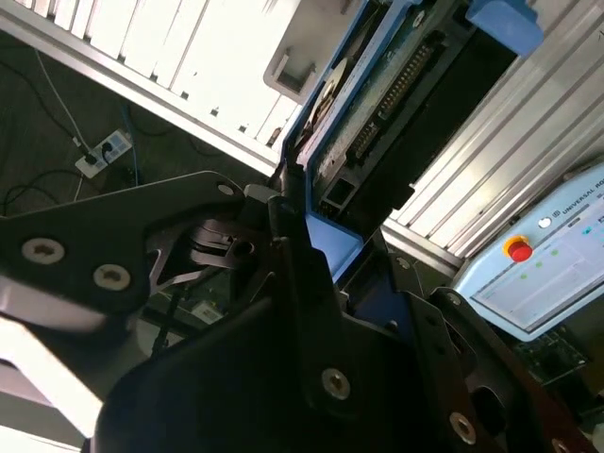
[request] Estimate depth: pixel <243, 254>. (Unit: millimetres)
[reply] 111 millimetres
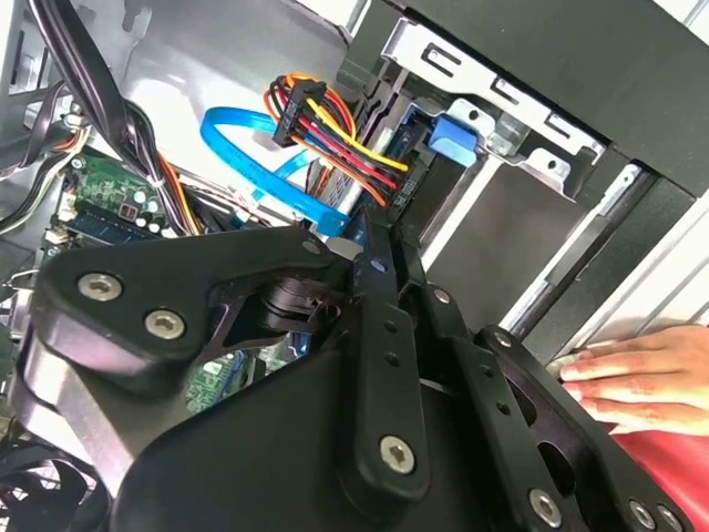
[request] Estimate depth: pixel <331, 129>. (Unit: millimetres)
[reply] 154 millimetres
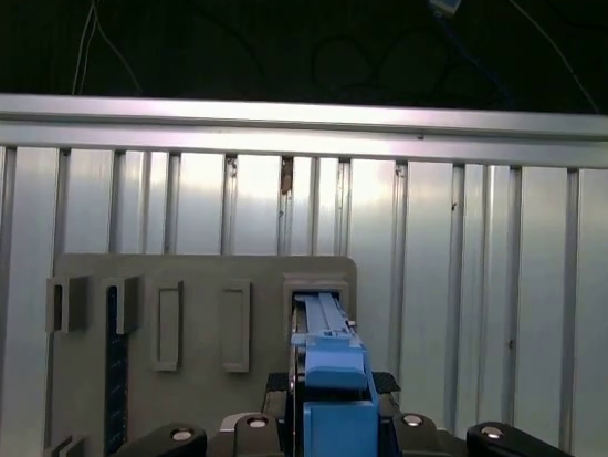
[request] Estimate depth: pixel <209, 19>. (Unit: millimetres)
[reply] 1150 millimetres
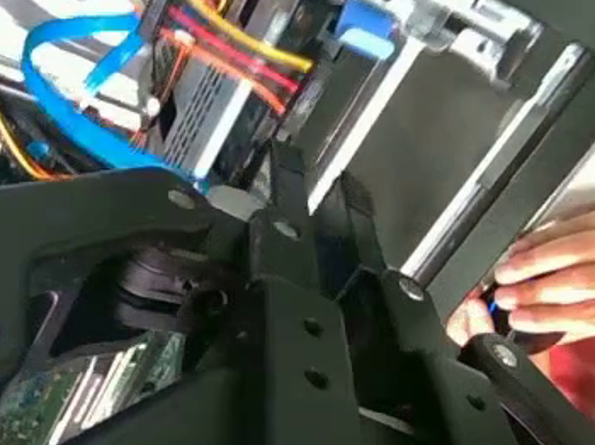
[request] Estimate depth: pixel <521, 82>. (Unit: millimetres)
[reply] 205 millimetres
